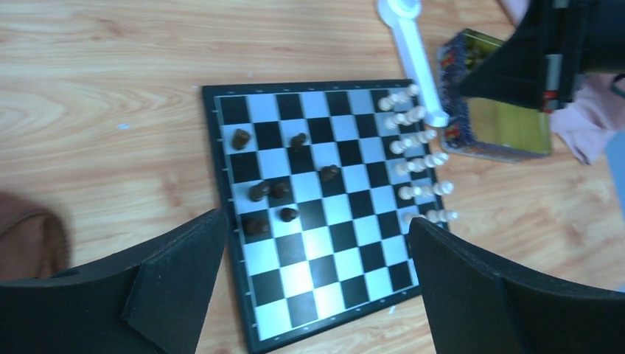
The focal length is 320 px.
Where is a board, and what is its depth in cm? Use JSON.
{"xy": [324, 271], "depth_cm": 34.9}
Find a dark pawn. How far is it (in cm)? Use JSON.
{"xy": [290, 213], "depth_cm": 33.3}
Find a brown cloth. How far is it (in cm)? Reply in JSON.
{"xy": [33, 236], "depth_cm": 24.8}
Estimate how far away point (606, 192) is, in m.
0.602
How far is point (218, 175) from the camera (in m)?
0.325
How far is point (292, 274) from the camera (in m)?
0.336
